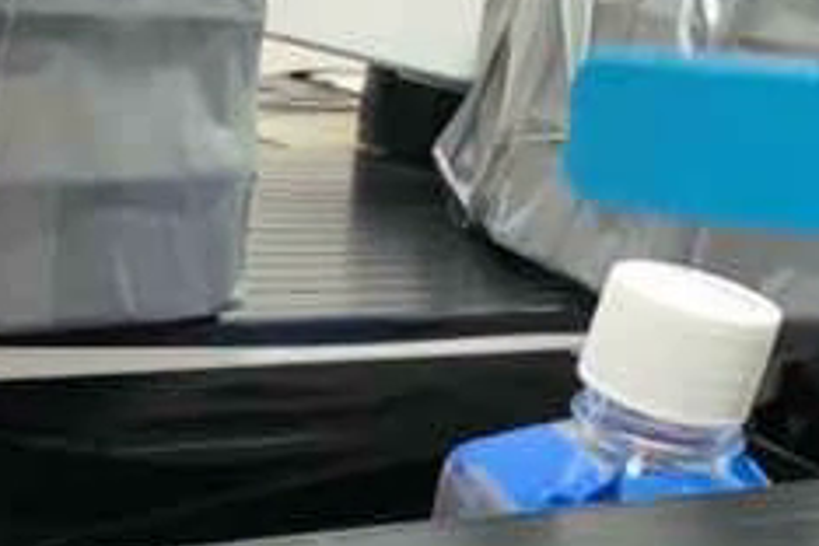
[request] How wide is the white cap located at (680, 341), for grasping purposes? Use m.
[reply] 0.04 meters
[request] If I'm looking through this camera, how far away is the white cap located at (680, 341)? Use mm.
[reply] 326 millimeters
